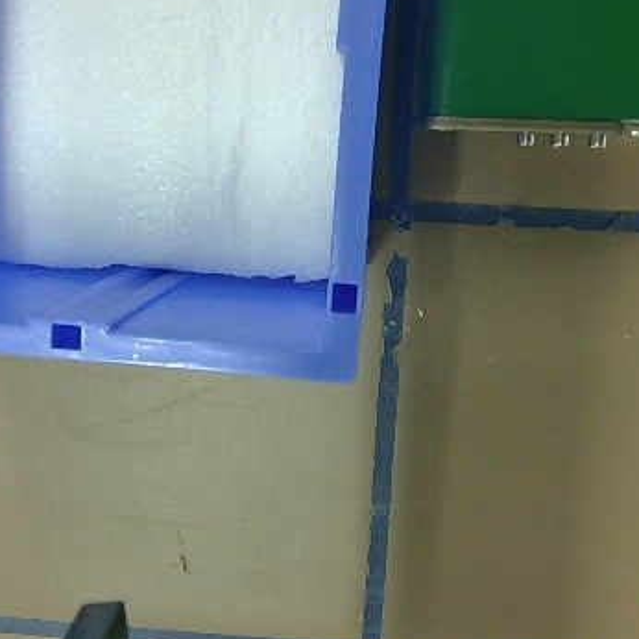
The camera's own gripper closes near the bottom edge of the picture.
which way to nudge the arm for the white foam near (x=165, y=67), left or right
Confirmed: left.
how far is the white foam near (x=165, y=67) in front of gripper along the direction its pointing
That'd be 249 millimeters.
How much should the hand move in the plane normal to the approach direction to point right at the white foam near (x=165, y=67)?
Move the gripper 82 millimeters to the left and 144 millimeters up.
